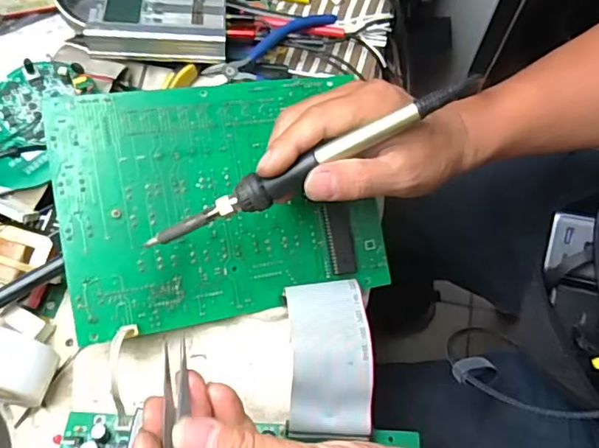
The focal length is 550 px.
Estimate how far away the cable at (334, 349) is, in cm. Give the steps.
Edge pixels: (328, 281), (331, 438)
Real span across the line of sight ≈ 9.9 cm
Apparent span = √((331 - 328)² + (438 - 281)²) = 157 px
Distance from the camera = focal length · real span / apparent span = 550 · 9.9 / 157 = 34.7 cm
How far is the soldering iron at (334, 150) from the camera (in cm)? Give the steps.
Edge pixels: (147, 246), (484, 79)
Real span across the line of sight ≈ 22.2 cm
Apparent span = √((484 - 147)² + (246 - 79)²) = 376 px
Distance from the camera = focal length · real span / apparent span = 550 · 22.2 / 376 = 32.5 cm
